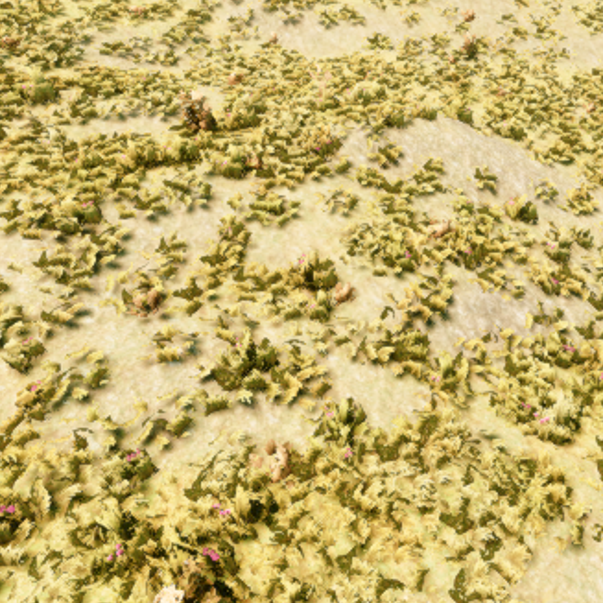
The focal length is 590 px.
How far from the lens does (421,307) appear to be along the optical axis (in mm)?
8646

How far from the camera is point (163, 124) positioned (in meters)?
12.1

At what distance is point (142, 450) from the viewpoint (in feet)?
22.6

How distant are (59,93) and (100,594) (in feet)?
33.2

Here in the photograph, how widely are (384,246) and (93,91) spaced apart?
715 cm

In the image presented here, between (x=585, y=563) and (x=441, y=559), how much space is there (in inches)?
62.1

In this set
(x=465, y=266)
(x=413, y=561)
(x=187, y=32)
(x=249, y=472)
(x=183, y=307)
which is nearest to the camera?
(x=413, y=561)

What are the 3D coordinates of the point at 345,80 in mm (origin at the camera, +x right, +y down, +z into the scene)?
(1185, -5604, 14799)

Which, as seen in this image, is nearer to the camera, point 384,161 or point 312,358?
point 312,358

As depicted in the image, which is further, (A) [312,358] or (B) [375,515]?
(A) [312,358]

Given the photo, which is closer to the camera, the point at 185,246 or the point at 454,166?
the point at 185,246

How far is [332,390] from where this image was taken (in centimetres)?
780

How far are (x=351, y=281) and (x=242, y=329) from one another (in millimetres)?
1898

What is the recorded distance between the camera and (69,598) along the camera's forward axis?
225 inches

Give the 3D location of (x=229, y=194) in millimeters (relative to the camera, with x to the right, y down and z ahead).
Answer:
(-1134, -1820, 10283)

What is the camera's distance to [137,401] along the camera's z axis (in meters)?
7.41

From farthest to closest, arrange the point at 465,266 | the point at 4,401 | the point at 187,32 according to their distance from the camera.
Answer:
1. the point at 187,32
2. the point at 465,266
3. the point at 4,401

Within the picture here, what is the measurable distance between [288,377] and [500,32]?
15396 mm

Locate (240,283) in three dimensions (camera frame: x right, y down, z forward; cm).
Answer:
(-83, -29, 902)

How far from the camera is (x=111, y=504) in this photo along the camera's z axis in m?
6.48

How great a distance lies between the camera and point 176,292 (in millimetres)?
8929

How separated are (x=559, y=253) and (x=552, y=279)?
3.34 ft

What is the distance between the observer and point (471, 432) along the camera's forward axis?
288 inches
